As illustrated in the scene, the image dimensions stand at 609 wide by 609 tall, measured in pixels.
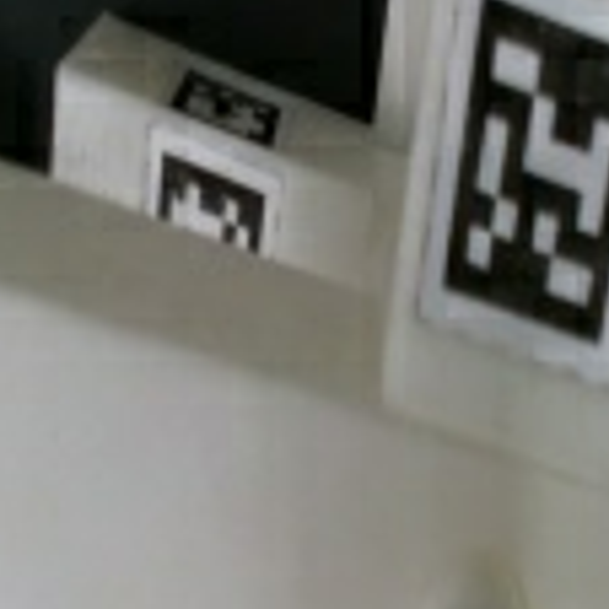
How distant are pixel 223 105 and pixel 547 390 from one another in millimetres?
96

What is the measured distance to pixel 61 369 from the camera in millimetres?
103

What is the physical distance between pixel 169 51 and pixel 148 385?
0.313 feet

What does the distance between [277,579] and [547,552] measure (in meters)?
0.034

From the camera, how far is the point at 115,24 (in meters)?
0.191

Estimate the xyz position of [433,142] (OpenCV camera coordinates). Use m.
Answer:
(0.015, -0.011, 0.099)

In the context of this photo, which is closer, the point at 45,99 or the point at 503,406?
the point at 503,406

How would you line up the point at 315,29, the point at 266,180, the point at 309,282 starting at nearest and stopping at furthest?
the point at 309,282, the point at 266,180, the point at 315,29

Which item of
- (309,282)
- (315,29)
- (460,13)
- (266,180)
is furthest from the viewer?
(315,29)

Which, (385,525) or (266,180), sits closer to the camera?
(385,525)

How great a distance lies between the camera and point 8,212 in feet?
0.380

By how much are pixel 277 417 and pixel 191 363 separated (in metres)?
0.011

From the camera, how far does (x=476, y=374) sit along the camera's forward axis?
103 mm

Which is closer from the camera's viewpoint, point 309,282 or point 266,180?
point 309,282

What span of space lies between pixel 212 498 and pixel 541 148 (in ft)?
0.151

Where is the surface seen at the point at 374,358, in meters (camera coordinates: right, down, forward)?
(0.009, 0.004, 0.112)

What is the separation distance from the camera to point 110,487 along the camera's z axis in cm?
10.5

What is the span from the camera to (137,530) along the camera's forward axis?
0.106 metres

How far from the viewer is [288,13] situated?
19.3 centimetres

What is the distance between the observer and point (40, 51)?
0.649 ft

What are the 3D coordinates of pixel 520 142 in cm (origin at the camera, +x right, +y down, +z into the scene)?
(2.5, -1.1, 9.8)

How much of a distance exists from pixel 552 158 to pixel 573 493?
24 millimetres

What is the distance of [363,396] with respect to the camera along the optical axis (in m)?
0.104
